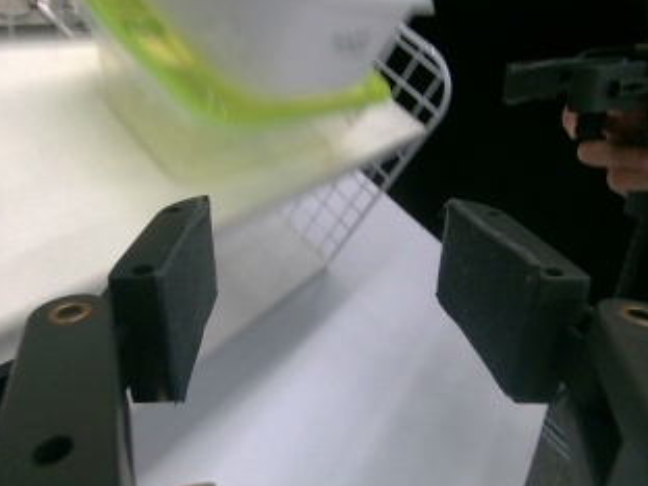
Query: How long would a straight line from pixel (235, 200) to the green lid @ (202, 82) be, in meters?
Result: 0.063
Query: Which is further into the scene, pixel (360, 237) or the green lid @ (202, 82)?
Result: pixel (360, 237)
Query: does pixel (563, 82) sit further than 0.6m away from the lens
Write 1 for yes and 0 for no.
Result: 0
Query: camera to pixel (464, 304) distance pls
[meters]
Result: 0.105
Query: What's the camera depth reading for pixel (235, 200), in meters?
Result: 0.228
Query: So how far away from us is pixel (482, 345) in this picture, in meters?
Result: 0.097
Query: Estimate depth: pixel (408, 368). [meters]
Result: 0.479
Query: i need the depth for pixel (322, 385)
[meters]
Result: 0.418
